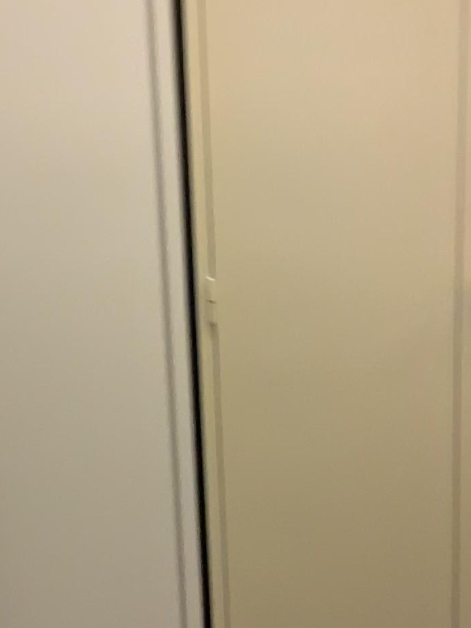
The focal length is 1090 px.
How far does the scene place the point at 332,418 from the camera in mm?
2153

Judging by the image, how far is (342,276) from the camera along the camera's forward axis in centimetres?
208

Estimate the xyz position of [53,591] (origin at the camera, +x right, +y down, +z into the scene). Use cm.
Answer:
(-38, 57, 223)

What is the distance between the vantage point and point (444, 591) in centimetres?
225

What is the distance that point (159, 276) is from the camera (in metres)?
2.06

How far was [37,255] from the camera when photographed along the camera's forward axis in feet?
6.75

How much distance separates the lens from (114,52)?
77.1 inches

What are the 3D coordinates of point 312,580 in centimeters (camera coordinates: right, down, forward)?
(16, 55, 224)

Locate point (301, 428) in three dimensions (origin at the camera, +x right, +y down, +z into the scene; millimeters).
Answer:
(130, 226, 2156)

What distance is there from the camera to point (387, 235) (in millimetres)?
2063

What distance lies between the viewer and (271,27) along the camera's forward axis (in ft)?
6.47

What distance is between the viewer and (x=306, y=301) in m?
2.09
